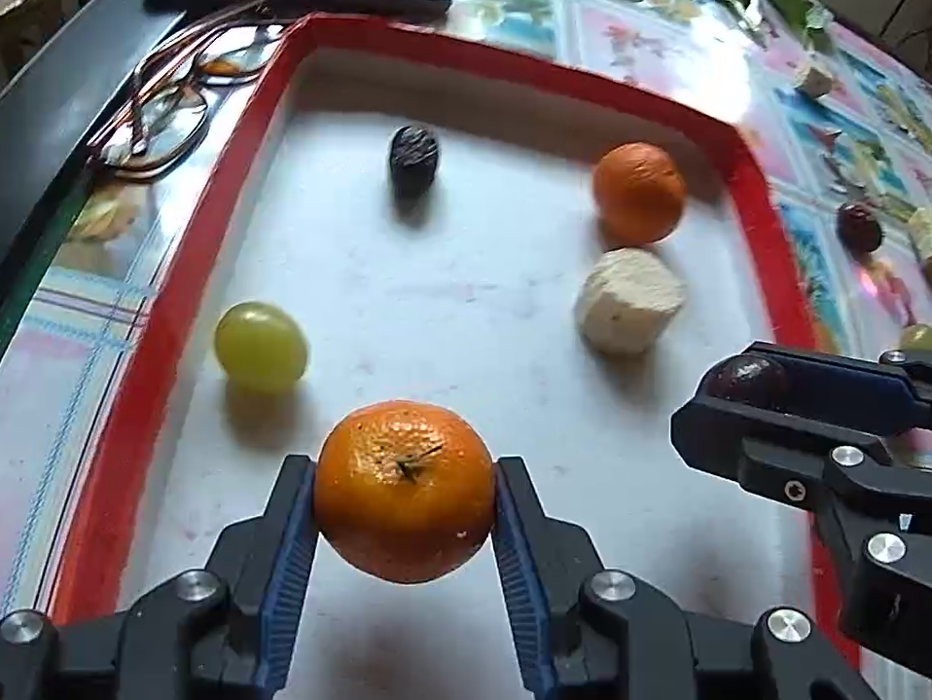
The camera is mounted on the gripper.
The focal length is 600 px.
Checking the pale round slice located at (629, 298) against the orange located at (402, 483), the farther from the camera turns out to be the pale round slice.
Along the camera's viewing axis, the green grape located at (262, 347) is 14.9 cm out.
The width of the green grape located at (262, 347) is 2.5 cm.
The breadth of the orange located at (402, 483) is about 3.2 cm.
